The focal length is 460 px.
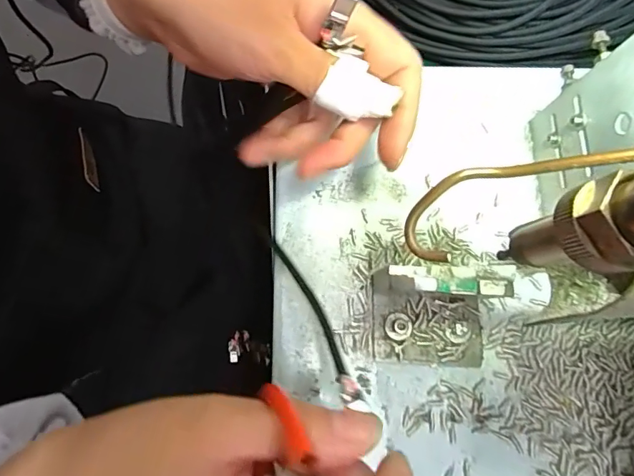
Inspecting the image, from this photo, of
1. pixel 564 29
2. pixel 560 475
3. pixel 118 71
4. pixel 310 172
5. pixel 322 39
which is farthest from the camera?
pixel 118 71

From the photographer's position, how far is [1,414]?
0.687 feet

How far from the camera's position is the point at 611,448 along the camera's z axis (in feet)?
0.756

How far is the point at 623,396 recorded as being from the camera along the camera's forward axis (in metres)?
0.235

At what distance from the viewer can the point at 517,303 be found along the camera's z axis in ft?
0.785

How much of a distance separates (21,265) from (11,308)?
0.087 feet

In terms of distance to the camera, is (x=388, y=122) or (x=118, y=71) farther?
(x=118, y=71)

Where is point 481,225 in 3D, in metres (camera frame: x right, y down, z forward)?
(0.082, -0.008, 0.245)

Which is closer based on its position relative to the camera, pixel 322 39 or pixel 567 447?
pixel 322 39

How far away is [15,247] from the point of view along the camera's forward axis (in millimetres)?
278

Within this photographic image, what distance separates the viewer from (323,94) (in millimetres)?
184

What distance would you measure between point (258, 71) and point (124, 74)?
0.459m

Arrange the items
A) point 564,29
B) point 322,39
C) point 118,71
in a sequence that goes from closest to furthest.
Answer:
point 322,39, point 564,29, point 118,71

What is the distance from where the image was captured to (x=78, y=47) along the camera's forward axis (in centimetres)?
52.0

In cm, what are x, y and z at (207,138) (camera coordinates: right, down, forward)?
(-11.2, -10.2, 45.1)

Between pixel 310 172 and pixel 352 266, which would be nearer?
pixel 310 172

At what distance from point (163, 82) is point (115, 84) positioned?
0.201 ft

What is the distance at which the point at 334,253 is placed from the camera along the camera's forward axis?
0.236 meters

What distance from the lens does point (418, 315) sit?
23.0cm

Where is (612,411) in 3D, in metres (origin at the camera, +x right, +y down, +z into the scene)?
(0.131, 0.075, 0.233)

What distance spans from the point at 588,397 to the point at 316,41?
20.0 cm

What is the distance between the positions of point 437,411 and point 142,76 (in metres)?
0.520

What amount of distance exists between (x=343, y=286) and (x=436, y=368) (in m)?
0.055
